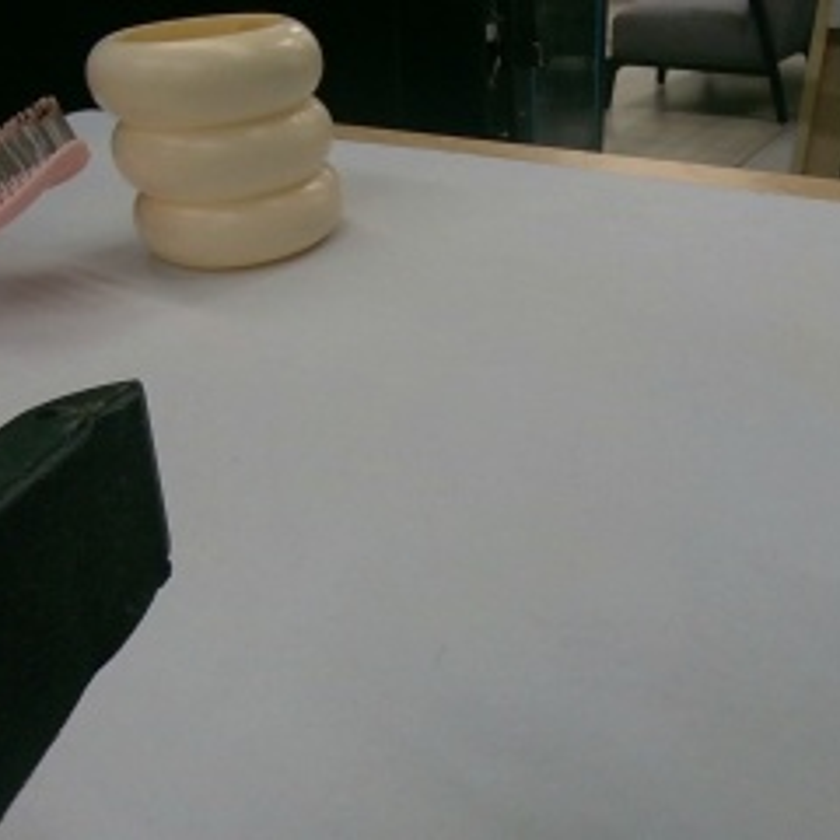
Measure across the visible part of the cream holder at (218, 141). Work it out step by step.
Physical span: about 9.9 cm
Edge pixels: (113, 157), (331, 126)
Span in pixels = sqrt((331 - 113)^2 + (157 - 126)^2) = 220 px
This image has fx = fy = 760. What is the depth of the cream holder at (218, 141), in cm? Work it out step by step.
Distance from the camera = focal length * physical span / span in pixels = 760 * 9.9 / 220 = 34.2 cm
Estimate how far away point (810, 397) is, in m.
0.240
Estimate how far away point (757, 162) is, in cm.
266.6
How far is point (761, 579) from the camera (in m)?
0.179
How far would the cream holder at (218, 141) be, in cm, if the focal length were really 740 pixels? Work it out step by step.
Distance from the camera = focal length * physical span / span in pixels = 740 * 9.9 / 220 = 33.3 cm
